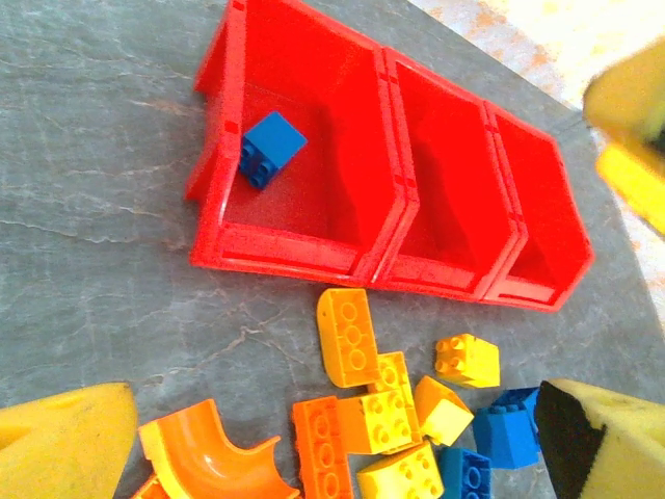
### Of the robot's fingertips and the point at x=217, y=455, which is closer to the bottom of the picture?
the point at x=217, y=455

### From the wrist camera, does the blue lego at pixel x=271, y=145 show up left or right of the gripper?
left

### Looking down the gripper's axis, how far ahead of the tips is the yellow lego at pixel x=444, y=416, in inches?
around 5.5 in

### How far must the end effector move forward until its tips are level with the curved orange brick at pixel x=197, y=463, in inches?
around 2.5 in

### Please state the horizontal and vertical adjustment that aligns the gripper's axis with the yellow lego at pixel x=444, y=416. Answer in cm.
7.9 cm to the right; 15.8 cm down

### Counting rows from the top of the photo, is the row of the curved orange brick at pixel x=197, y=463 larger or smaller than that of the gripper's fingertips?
larger

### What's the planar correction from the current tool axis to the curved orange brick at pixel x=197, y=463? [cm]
6.5 cm to the left; 10.7 cm down

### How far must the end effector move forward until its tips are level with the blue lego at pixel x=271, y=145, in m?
around 0.208 m

